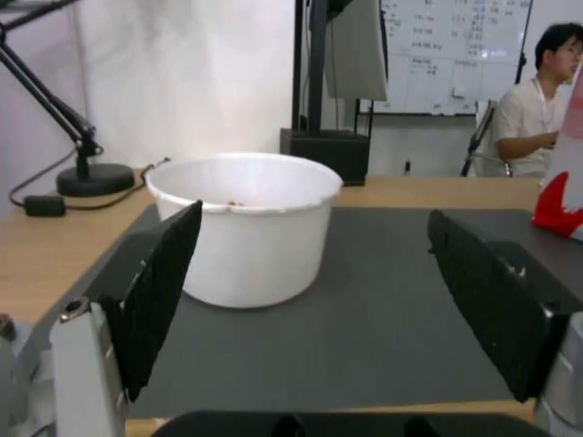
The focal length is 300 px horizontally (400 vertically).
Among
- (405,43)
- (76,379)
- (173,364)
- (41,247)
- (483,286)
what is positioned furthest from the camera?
(405,43)

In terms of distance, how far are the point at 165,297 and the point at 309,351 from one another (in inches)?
7.40

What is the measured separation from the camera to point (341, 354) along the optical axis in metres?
0.260

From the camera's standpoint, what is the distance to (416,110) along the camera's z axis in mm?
2810

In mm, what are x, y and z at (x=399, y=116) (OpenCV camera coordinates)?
(1082, -766, 2985)

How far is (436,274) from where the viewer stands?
38.3cm

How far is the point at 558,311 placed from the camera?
0.229 feet

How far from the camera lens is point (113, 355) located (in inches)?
2.95

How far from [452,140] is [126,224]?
10.923 ft

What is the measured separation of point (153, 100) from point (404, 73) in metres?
2.534

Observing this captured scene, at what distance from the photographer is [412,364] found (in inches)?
9.94

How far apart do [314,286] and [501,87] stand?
3406 mm

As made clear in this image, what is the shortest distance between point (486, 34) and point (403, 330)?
128.43 inches

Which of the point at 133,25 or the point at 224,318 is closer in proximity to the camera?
the point at 224,318

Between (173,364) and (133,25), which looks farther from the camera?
(133,25)

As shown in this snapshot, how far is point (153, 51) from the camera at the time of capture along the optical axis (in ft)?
2.434

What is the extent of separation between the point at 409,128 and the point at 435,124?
0.271 metres

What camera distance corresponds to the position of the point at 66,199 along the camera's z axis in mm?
571

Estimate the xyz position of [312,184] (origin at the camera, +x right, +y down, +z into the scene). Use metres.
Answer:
(0.028, -0.035, 0.409)

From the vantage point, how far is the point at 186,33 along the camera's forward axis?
737mm

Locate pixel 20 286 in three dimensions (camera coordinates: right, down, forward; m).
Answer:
(-0.301, 0.058, 0.324)

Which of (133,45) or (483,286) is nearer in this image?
(483,286)

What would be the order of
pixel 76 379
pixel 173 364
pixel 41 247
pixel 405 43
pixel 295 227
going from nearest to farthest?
pixel 76 379 < pixel 173 364 < pixel 295 227 < pixel 41 247 < pixel 405 43
